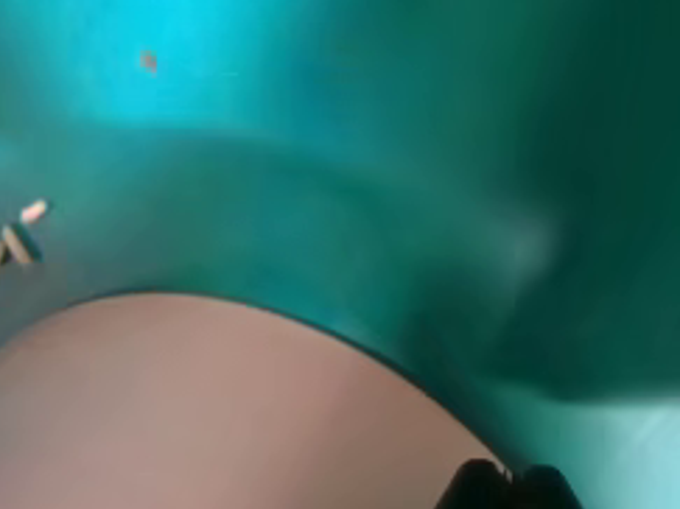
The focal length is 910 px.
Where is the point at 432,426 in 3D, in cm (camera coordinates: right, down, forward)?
(1.2, 2.1, 11.4)

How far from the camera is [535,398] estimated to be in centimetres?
10.9

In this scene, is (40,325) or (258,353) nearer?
(258,353)

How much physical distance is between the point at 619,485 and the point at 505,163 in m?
0.043

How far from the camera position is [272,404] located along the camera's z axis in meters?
0.110

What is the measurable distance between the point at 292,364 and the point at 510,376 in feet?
0.088

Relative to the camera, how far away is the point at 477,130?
0.319 feet

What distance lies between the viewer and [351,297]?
115 mm

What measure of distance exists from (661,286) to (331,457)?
42 millimetres

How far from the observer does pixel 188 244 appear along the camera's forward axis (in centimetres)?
12.3

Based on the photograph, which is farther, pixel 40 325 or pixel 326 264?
pixel 40 325

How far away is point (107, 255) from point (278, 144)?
0.033 m

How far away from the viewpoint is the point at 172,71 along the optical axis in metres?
0.112

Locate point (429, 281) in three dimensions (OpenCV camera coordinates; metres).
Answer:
(0.011, 0.003, 0.108)

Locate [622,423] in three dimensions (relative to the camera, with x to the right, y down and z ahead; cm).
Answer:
(3.3, 2.0, 10.5)

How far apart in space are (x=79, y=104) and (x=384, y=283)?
0.045 meters

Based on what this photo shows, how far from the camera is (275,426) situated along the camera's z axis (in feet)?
0.355

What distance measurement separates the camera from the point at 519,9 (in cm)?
8.9

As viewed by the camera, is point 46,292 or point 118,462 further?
point 46,292

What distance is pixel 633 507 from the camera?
10.9cm
